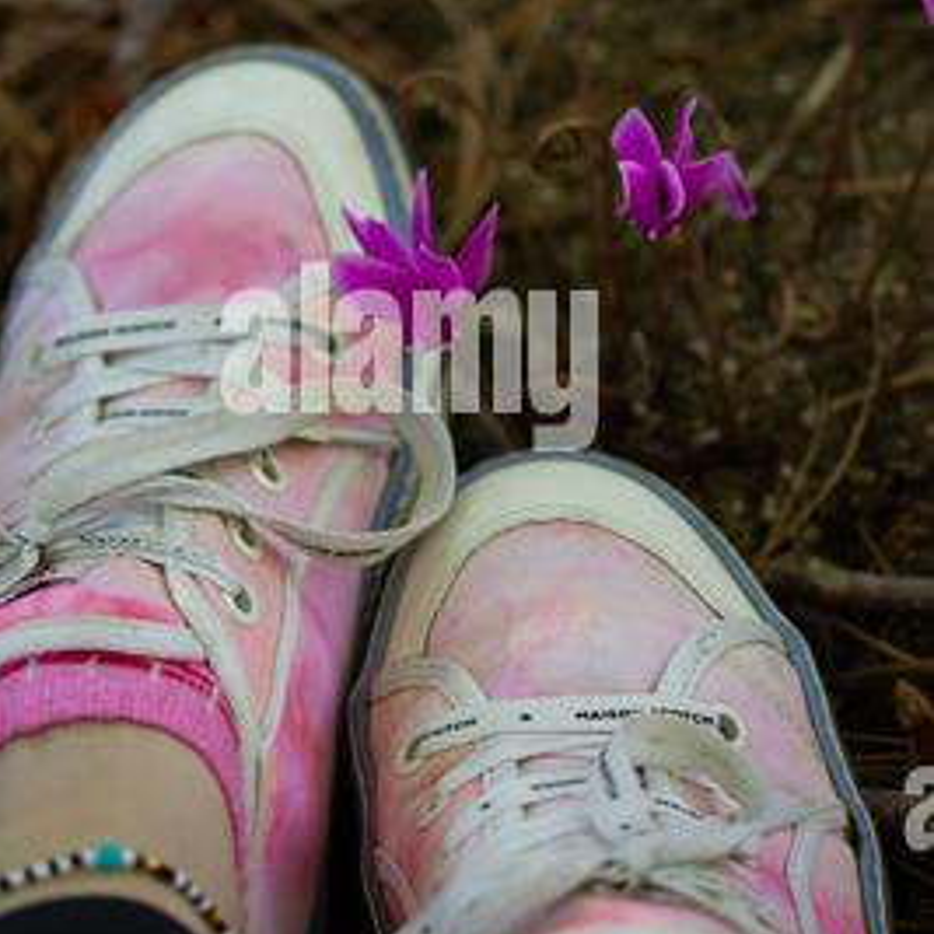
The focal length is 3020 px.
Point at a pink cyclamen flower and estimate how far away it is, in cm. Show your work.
Location: (418, 271)
Edge pixels: (334, 267), (487, 271)
Apparent size = sqrt((487 - 334)**2 + (271 - 267)**2) = 153 px
Physical size ~ 3.2 cm
Distance = focal length * physical size / apparent size = 3020 * 3.2 / 153 = 63.2 cm
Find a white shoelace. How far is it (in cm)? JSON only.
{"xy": [561, 848], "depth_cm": 57.9}
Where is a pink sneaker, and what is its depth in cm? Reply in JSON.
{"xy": [603, 785], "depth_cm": 60.0}
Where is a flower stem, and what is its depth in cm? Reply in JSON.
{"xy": [848, 78], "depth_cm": 70.7}
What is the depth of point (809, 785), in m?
0.636
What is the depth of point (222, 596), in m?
0.648
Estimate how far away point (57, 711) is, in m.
0.592
